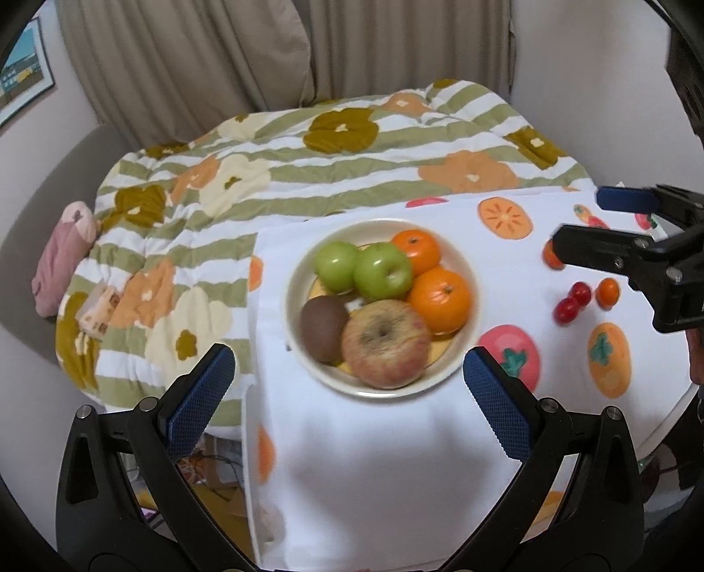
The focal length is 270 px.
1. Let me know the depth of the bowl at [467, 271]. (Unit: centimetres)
25.8 cm
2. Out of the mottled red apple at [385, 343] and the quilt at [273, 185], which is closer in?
the mottled red apple
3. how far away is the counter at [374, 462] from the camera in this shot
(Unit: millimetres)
190 mm
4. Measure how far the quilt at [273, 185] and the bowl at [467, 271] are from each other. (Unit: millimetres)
616 mm
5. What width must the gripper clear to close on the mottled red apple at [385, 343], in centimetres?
6.8 cm
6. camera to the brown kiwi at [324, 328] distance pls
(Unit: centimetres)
23.2 cm
